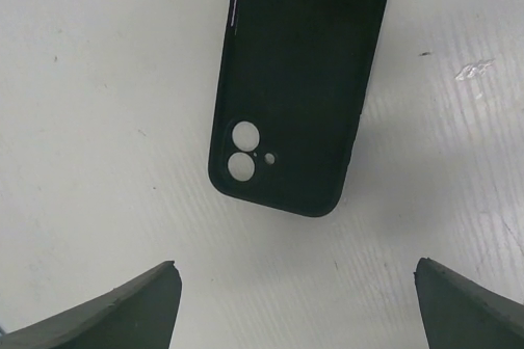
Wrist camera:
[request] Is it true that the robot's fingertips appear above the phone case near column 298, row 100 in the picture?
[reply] No.
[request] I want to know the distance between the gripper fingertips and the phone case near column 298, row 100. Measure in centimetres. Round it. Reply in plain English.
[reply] The straight-line distance between the gripper tips and the phone case near column 298, row 100 is 10 centimetres.
